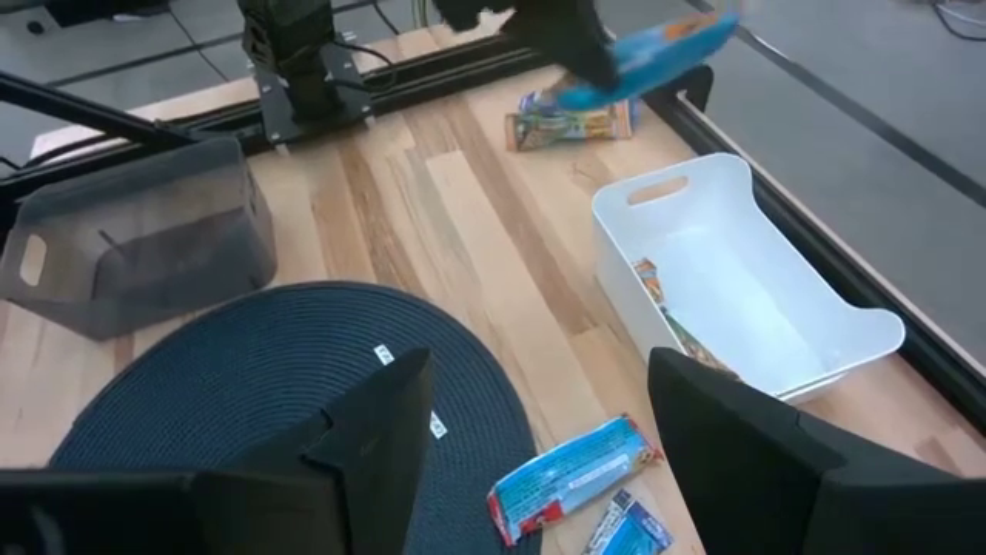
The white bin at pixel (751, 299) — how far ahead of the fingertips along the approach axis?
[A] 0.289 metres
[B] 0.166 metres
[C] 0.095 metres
[A]

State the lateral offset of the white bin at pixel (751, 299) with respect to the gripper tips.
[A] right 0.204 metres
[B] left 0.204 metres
[A]

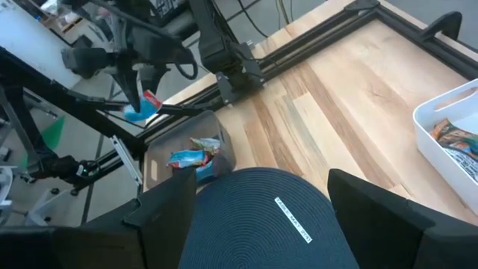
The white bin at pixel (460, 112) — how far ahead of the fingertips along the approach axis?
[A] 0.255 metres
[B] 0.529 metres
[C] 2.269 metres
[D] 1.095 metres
[A]

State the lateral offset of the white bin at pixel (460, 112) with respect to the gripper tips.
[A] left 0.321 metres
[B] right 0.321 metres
[B]

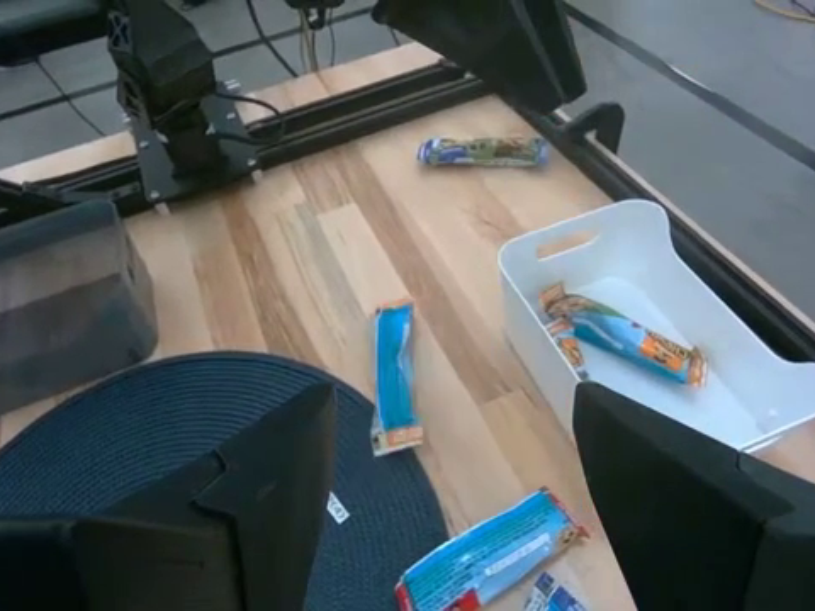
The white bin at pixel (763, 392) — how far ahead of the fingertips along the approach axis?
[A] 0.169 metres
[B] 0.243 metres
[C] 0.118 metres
[B]

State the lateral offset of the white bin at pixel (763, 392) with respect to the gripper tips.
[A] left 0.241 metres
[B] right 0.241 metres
[B]

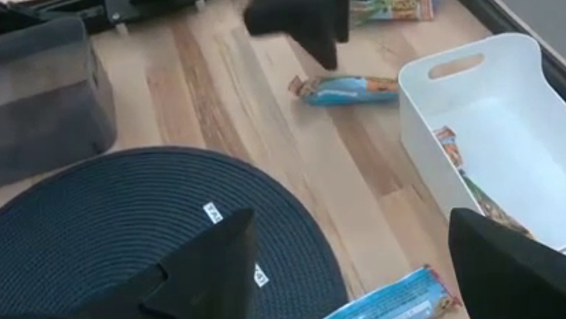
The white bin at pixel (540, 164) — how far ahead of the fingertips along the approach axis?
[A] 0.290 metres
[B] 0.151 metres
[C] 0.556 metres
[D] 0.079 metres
[A]

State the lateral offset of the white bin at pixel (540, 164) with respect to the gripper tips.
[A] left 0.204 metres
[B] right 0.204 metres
[B]

